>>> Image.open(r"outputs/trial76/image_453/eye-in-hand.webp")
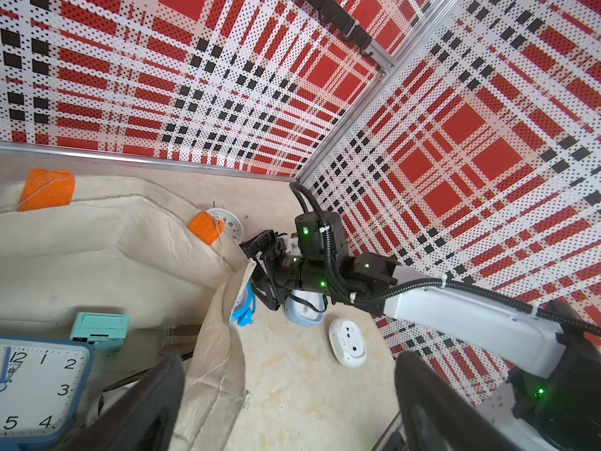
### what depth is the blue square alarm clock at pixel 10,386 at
27 cm

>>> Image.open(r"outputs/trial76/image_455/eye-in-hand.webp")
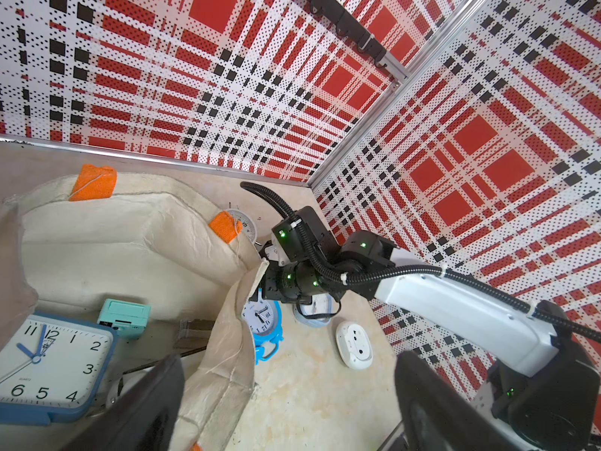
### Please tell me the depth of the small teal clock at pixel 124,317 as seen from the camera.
35 cm

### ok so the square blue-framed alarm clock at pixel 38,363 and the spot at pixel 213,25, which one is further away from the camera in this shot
the spot at pixel 213,25

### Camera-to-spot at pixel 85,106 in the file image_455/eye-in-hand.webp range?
48 cm

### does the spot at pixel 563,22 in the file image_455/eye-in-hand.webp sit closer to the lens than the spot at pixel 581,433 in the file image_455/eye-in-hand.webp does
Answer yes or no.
no

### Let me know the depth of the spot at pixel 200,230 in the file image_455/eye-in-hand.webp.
35 cm

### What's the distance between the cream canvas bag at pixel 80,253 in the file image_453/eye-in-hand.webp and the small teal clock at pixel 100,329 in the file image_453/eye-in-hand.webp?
10 cm

